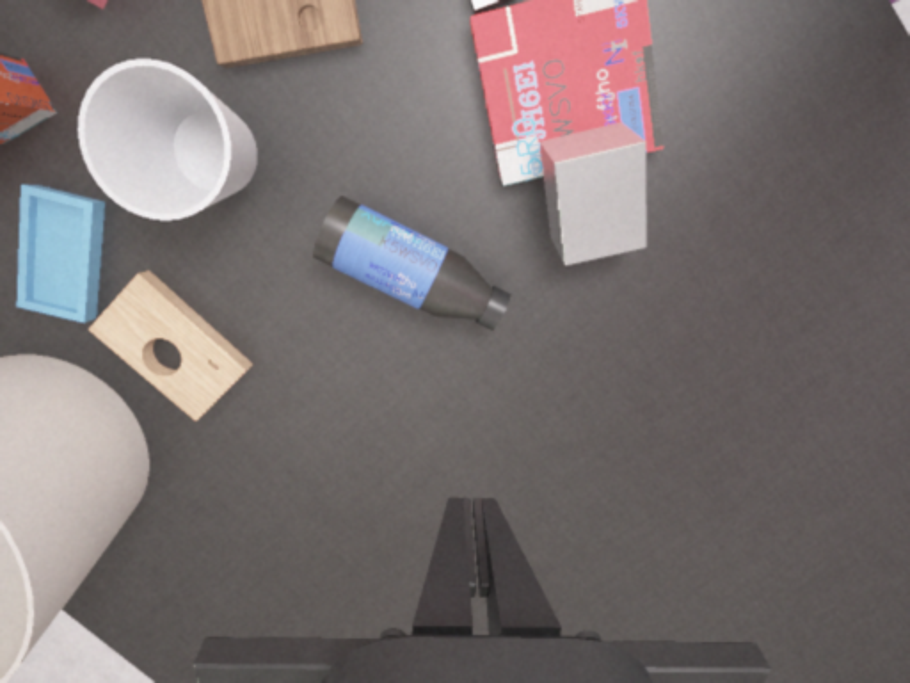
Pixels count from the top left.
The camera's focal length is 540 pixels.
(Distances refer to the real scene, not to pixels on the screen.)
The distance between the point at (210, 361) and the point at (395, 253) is 18 centimetres.
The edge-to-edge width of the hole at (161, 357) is 3 centimetres.
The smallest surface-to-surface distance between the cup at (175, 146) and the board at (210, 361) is 7 centimetres.
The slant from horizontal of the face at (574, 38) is 0 deg.
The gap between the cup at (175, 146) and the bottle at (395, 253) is 6 centimetres.
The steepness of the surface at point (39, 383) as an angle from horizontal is 82 deg.
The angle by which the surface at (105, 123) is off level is 80 deg.
